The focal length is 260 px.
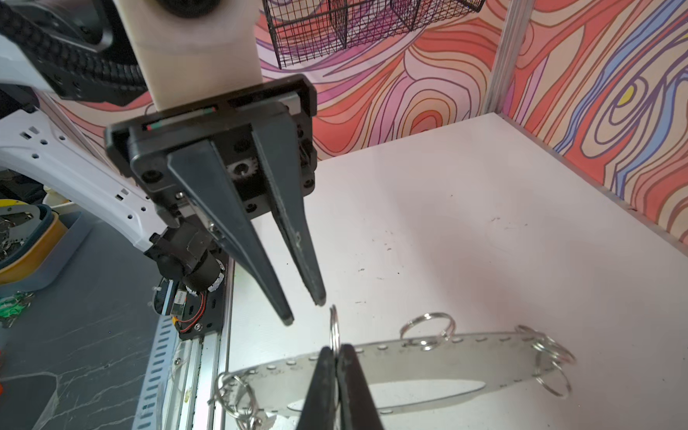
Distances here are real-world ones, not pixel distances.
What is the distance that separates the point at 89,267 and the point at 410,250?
0.67m

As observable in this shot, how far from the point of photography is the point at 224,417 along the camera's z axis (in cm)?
34.2

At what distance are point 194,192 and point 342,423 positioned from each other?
0.09 metres

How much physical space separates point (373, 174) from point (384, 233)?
16.9 centimetres

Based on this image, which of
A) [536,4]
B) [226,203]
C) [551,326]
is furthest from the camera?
[536,4]

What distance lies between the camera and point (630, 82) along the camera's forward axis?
46.3 centimetres

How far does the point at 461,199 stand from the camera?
1.768 ft

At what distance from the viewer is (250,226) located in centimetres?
10.5

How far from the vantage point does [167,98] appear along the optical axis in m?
0.12

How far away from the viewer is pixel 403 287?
43.3 cm

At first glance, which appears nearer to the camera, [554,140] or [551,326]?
[551,326]

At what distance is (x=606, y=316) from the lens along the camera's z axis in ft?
1.23

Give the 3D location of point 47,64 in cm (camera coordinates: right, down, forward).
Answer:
(-19.1, -9.1, 15.6)

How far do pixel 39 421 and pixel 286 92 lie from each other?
57.9cm

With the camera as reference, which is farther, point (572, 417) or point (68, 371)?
point (68, 371)

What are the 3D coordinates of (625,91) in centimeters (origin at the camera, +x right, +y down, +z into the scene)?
(48.7, -20.2, 47.3)

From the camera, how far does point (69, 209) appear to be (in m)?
0.60
